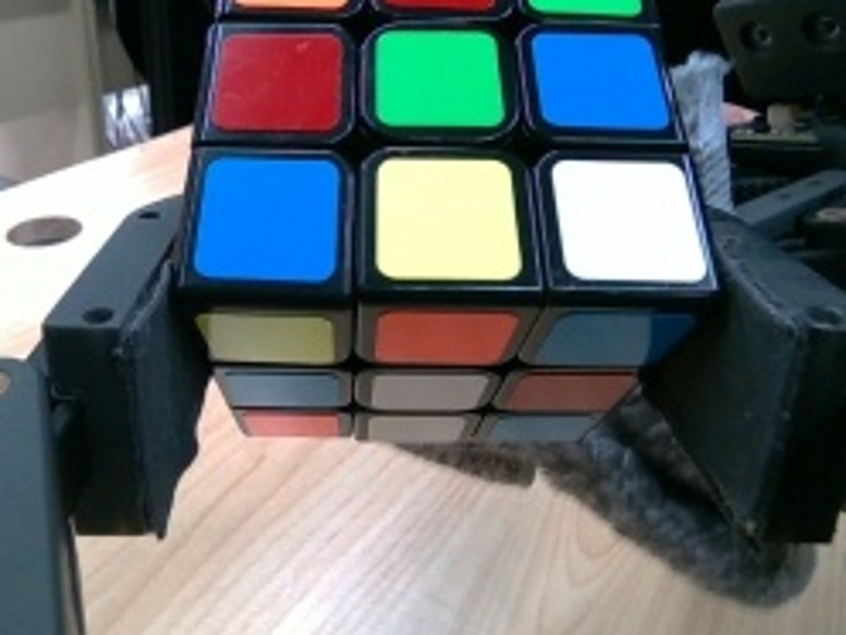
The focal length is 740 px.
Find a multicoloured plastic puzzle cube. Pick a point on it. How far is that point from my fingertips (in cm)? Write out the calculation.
Where the fingertips would meet: at (414, 277), depth ≈ 11.2 cm
Multicoloured plastic puzzle cube: at (445, 261), depth ≈ 8.1 cm
Forward = object depth − fingertip depth = 8.1 − 11.2 = -3.1 cm
Right of the fingertips ≈ 0.0 cm
Down from the fingertips ≈ -0.4 cm
Straight-line distance = √(forward² + right² + down²) = √((-3.1)² + 0.0² + (-0.4)²) = 3.1 cm
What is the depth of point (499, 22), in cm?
9.5
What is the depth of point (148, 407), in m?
0.078
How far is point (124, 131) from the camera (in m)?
1.933
